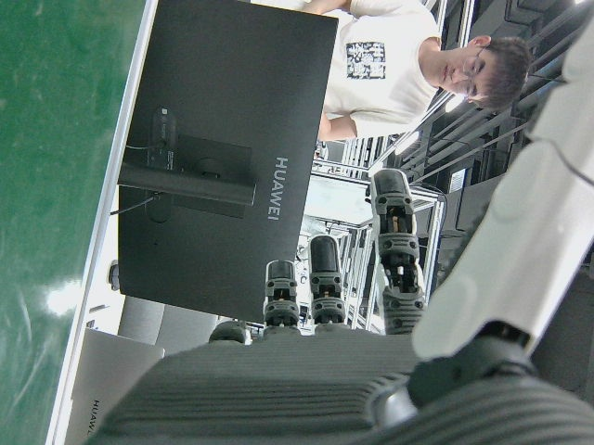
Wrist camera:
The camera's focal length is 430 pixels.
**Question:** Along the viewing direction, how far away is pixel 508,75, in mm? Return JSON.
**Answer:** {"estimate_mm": 1223}

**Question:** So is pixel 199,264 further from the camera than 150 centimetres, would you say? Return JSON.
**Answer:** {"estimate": false}

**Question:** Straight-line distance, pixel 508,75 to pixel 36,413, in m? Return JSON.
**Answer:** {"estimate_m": 1.345}

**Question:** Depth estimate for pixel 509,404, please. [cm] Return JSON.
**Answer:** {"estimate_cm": 6.0}

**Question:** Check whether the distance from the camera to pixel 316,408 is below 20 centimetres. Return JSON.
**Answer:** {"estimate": true}

